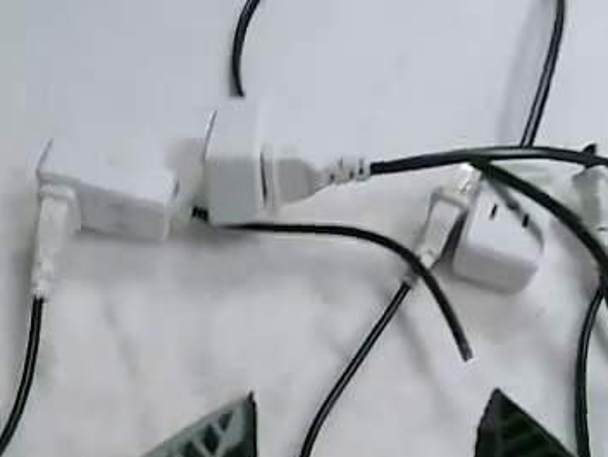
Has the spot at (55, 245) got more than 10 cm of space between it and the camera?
Yes
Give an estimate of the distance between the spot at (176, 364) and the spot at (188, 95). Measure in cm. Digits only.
10.6
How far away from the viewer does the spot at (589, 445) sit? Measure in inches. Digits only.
9.5
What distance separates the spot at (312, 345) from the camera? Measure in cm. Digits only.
25.2
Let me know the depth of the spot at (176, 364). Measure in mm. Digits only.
247
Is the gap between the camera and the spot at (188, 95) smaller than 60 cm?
Yes
